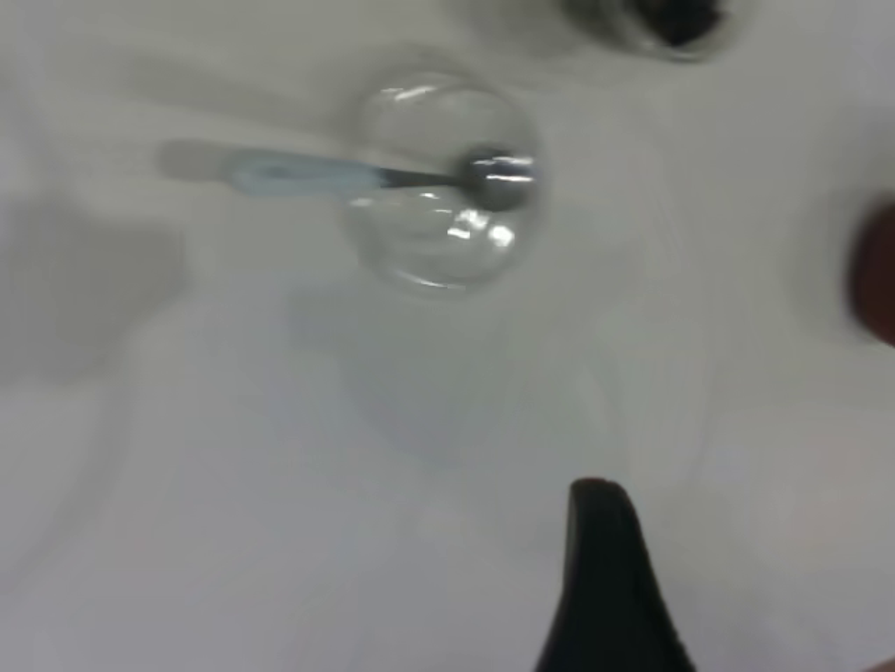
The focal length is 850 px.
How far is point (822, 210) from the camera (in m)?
0.488
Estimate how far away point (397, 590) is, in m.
0.366
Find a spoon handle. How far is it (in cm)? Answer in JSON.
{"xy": [256, 171], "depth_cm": 30.6}
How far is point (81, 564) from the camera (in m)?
0.292
